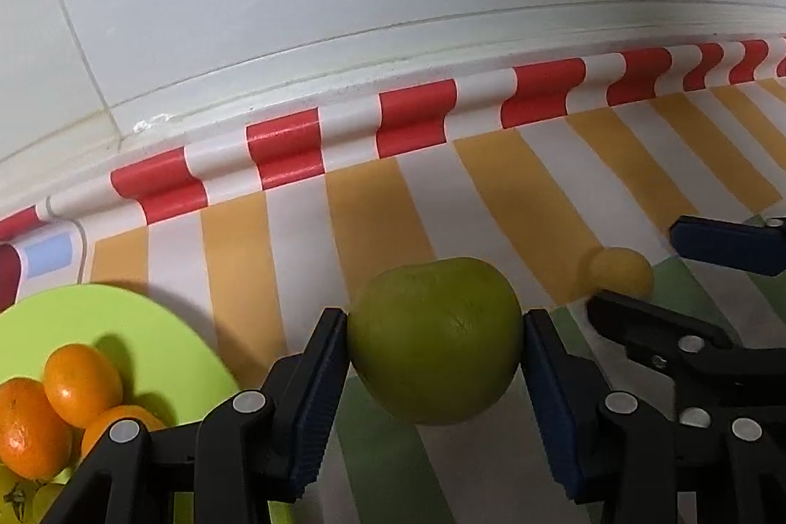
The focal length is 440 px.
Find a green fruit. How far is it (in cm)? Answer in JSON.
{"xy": [433, 333], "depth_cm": 9.3}
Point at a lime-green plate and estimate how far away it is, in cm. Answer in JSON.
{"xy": [170, 372], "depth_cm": 13.1}
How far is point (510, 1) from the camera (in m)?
0.212
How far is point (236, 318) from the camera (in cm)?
16.4
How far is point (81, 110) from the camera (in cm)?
16.3
